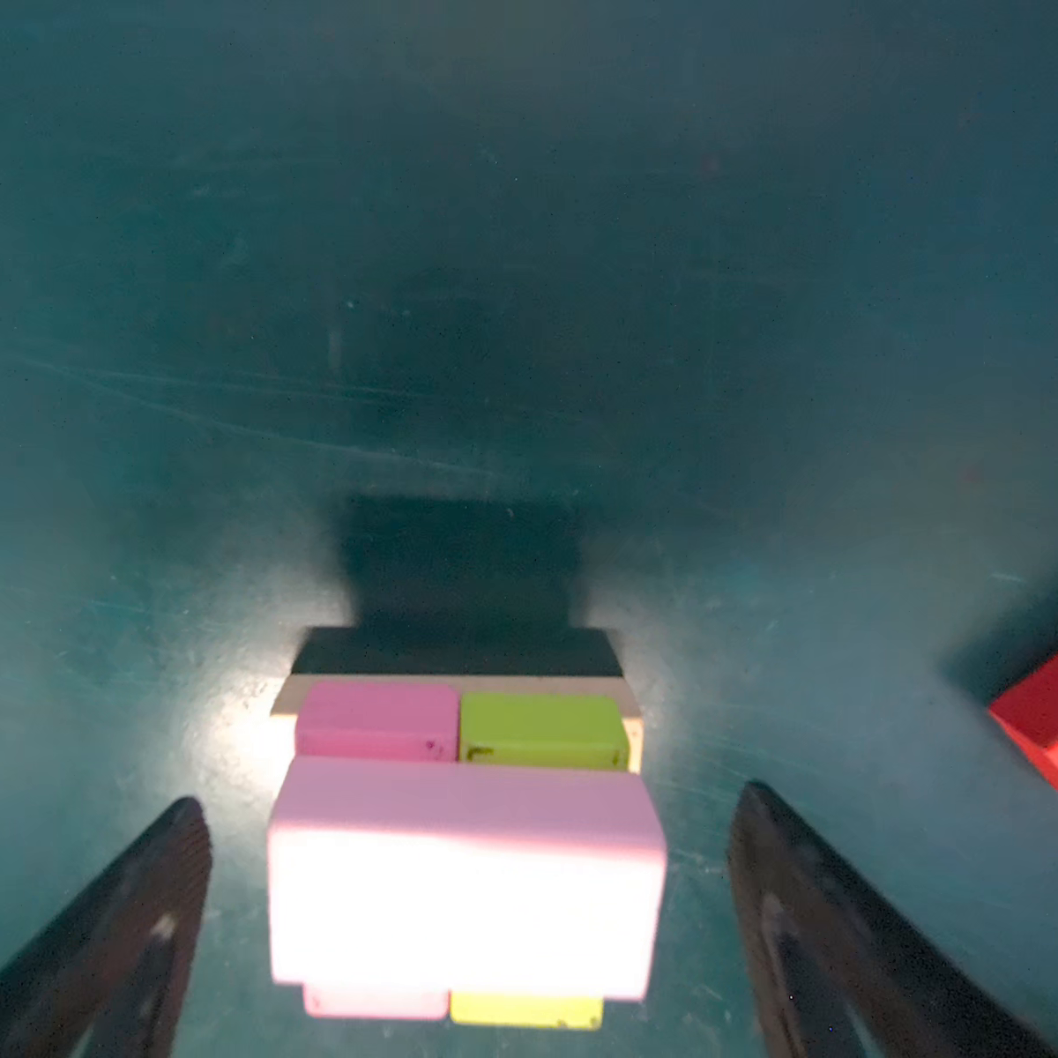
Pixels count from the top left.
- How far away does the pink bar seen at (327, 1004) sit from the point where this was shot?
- approximately 3.9 in
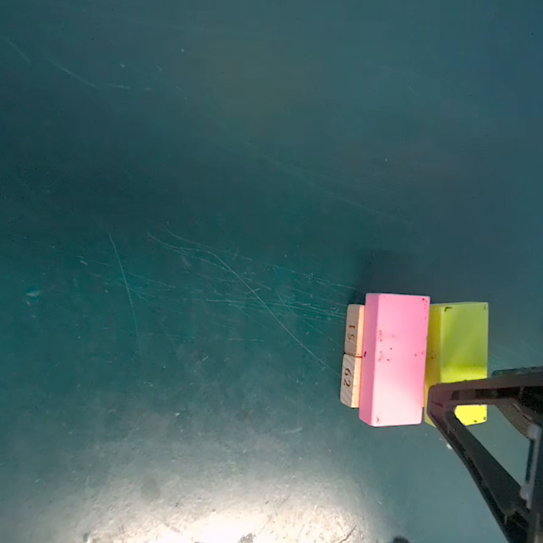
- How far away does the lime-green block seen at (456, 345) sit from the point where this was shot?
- approximately 8.0 in
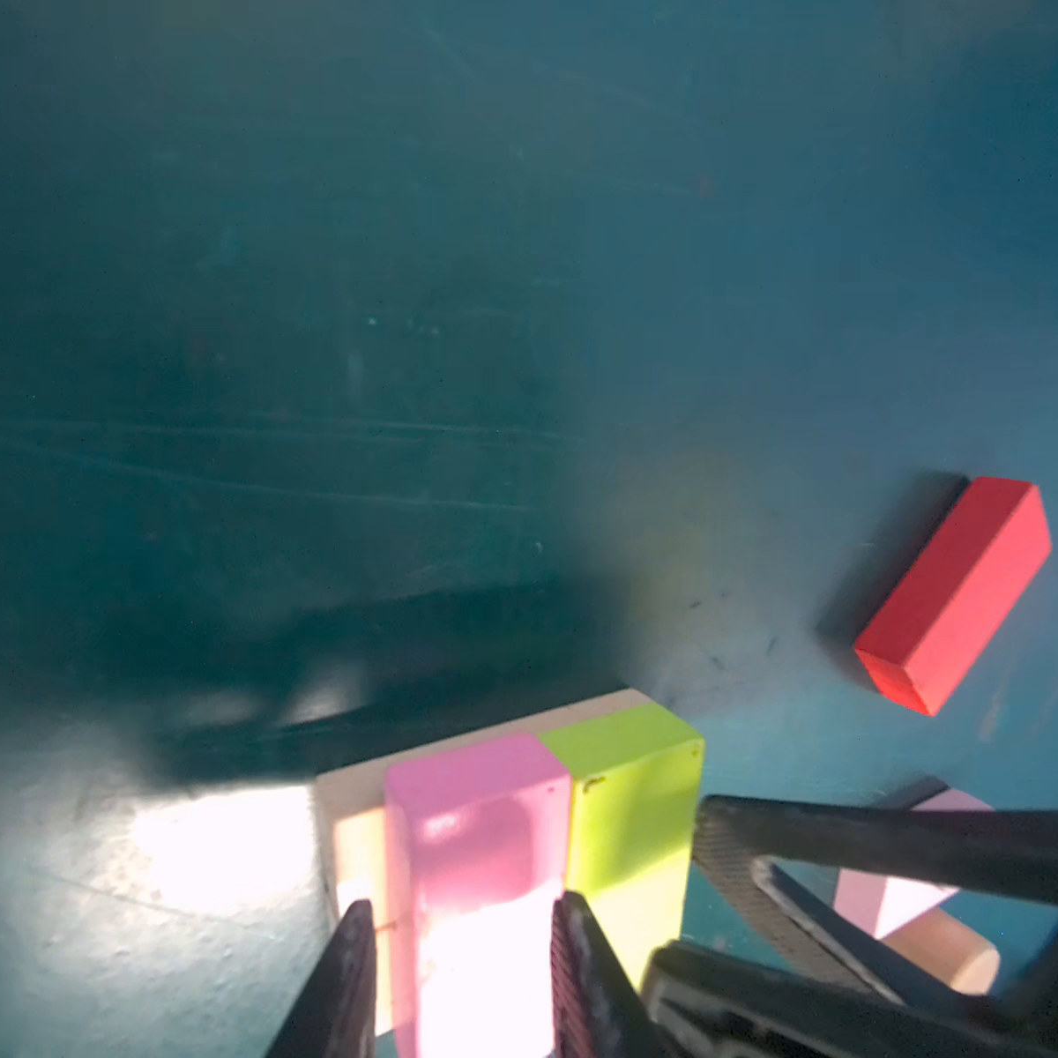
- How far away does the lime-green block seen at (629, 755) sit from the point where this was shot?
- approximately 4.2 in
